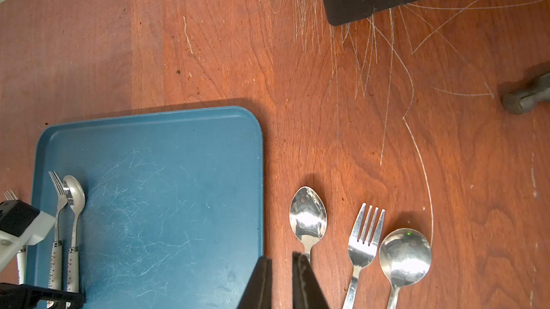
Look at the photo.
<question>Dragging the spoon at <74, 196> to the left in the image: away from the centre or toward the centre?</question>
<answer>Away from the centre</answer>
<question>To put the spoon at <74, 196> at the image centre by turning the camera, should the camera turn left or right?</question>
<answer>Left</answer>
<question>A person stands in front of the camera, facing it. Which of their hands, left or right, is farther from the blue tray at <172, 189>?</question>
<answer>Left</answer>
